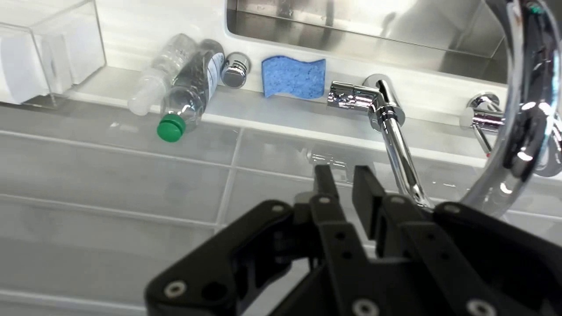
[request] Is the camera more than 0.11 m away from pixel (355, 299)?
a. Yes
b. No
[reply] b. No
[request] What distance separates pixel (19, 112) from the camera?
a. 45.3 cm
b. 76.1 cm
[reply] a. 45.3 cm
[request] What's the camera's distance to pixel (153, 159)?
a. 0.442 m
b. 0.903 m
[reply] a. 0.442 m
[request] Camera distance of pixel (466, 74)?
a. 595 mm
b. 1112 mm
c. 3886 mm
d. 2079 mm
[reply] a. 595 mm
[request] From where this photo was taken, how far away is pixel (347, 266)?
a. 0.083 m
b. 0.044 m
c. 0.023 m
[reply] a. 0.083 m
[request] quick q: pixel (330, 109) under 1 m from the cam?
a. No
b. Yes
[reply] b. Yes
